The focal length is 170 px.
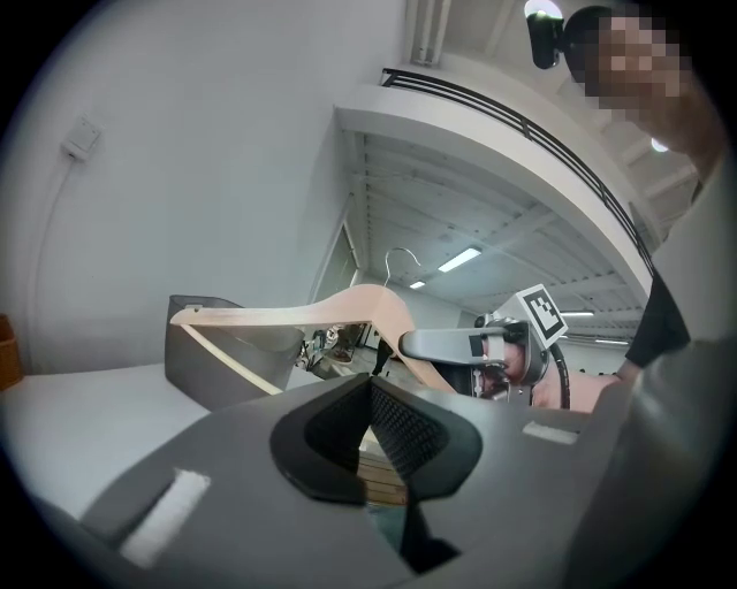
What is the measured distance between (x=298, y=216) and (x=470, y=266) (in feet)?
10.96

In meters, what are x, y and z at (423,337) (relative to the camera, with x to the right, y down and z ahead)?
(0.051, 0.043, 0.157)

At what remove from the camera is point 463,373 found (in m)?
0.15

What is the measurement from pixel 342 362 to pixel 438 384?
2.96 metres

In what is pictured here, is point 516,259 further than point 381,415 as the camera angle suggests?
Yes

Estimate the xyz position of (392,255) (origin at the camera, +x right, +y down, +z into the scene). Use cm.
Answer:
(57.2, -91.2, 423.1)

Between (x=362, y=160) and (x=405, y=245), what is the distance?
210.3 centimetres

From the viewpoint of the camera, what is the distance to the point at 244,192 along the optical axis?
62.9 cm

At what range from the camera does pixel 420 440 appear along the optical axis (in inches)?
2.42

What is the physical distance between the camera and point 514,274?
2.83m

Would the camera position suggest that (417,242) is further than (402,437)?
Yes

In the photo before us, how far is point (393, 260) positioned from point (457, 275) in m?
1.66

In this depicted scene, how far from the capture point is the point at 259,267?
3.082 ft

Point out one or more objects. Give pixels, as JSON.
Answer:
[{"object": "hanger", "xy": [347, 308]}, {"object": "container", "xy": [209, 359]}]

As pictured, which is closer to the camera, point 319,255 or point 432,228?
point 319,255

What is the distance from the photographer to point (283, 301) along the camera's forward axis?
137.9cm

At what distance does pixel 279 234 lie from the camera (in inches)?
40.14

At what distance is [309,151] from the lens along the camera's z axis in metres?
0.93
